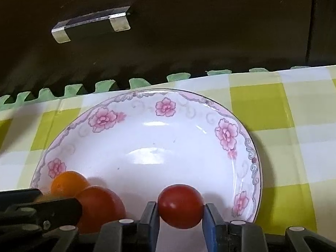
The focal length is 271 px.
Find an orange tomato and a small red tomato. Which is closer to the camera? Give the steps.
Orange tomato: pixel (68, 181), depth ~ 18.9 cm
Small red tomato: pixel (180, 205), depth ~ 14.0 cm
Depths: 14.0 < 18.9
Answer: small red tomato
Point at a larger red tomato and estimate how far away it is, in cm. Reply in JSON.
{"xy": [101, 207], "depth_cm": 16.6}
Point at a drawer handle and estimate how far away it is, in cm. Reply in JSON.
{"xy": [90, 24], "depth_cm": 24.6}
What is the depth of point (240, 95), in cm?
26.1
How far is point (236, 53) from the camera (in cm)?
27.6
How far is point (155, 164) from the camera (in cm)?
22.9
